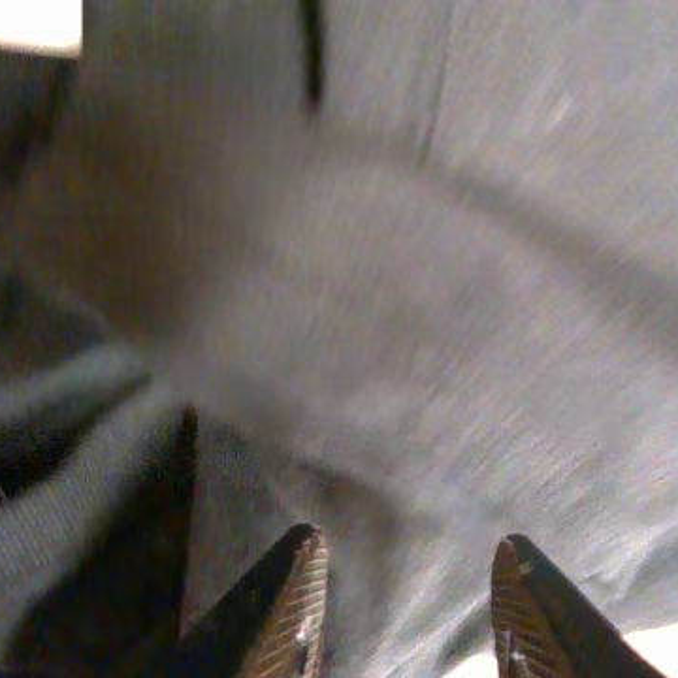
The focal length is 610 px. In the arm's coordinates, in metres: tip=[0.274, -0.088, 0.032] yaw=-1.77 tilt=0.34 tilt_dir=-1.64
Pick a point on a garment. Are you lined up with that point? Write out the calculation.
Garment: pixel (639, 191)
Going straight down, the gripper lands at: (344, 426)
Error right in the image ≈ 0.068 m
Error up in the image ≈ 0.045 m
Image right, in the arm's axes = (cos(yaw), sin(yaw)) = (cos(-1.77), sin(-1.77)) = (-0.198, -0.980)
Image up, in the arm's axes = (-sin(yaw), cos(yaw)) = (0.980, -0.198)
Move = error right * image right + error up * image up = 0.068 * (-0.198, -0.980) + 0.045 * (0.980, -0.198) = (0.031, -0.076) m
Goal = tip + move = (0.274, -0.088) + (0.031, -0.076) = (0.305, -0.164) m
Distance to move = sqrt(0.031^2 + (-0.076)^2) = 0.082 m
Lined up (within 0.02 m)? 0.082 >= 0.02, so no
